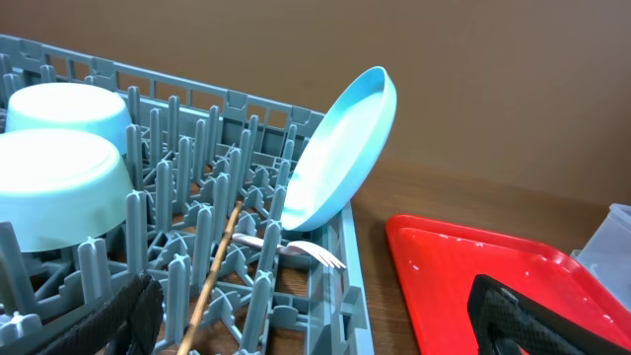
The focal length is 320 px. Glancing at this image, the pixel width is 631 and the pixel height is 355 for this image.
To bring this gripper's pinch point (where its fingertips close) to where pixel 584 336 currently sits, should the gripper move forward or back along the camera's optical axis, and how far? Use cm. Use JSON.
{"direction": "back", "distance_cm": 3.6}

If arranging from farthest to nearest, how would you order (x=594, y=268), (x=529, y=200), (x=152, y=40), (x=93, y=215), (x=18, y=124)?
(x=529, y=200) → (x=152, y=40) → (x=594, y=268) → (x=18, y=124) → (x=93, y=215)

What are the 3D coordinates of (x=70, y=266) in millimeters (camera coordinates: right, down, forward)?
(-198, 71, 254)

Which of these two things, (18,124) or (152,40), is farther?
(152,40)

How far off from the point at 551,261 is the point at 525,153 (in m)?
0.278

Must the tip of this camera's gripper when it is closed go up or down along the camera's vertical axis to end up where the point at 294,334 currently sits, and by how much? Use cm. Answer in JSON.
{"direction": "down", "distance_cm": 9.8}

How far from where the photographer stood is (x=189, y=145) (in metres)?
0.333

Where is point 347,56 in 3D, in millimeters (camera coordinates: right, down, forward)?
(52, -211, 554)

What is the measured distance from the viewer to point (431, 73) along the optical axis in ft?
1.880

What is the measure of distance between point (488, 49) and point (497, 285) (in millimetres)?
592

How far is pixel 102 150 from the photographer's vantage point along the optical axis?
0.262 metres

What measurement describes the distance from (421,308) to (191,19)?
53.4 centimetres

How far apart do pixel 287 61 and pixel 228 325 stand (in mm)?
441

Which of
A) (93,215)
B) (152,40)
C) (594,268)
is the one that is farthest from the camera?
(152,40)

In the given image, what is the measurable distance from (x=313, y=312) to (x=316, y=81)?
422 mm

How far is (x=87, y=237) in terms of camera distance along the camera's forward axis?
242 millimetres

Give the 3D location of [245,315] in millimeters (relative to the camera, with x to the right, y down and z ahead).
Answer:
(-60, 114, 265)

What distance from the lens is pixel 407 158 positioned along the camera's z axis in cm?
66.2

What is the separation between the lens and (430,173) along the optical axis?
25.44 inches

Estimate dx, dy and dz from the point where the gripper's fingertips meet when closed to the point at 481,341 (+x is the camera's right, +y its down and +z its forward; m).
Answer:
(0.046, 0.011, -0.008)

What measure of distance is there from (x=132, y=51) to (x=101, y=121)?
305mm

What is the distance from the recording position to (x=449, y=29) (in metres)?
0.536

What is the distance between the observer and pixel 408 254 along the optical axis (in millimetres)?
404

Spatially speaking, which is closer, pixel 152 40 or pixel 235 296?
pixel 235 296

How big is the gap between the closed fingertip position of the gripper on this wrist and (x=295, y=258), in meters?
0.241

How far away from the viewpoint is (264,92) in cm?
58.1
